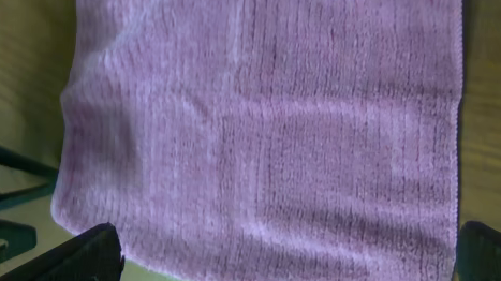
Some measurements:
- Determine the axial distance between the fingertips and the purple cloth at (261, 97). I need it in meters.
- That'd be 0.146 m.
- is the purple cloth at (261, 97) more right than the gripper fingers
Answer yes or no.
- no
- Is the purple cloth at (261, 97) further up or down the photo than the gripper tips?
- In the photo, the purple cloth at (261, 97) appears further up.
